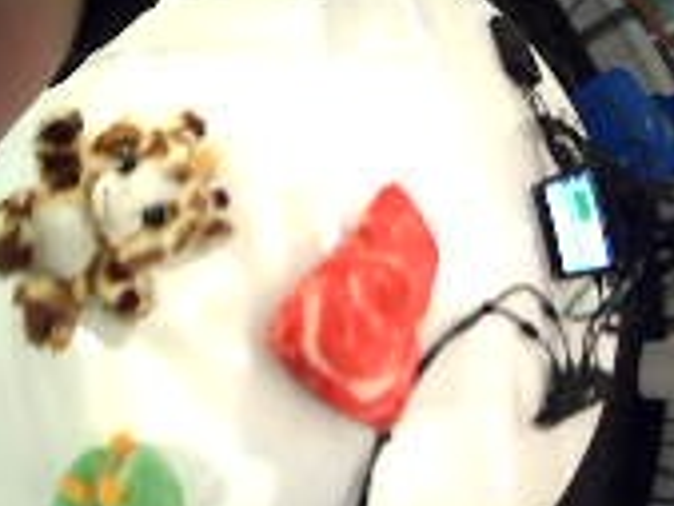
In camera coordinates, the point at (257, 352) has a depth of 21.8 cm.
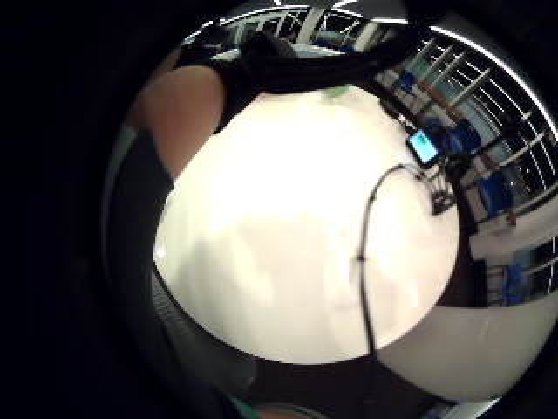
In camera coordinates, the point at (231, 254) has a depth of 15.7 cm.
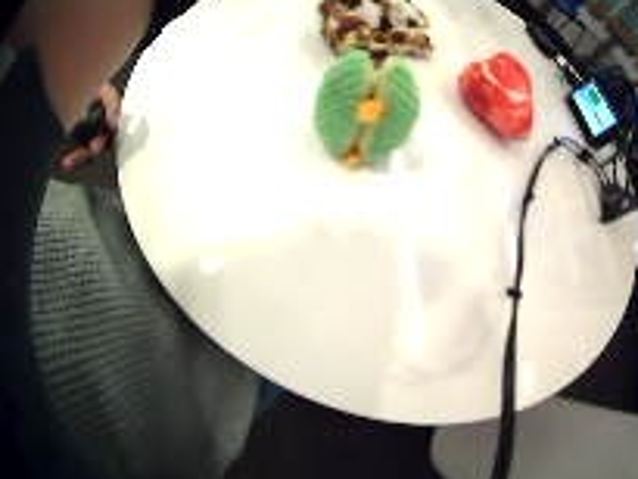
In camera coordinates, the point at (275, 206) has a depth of 19.5 cm.
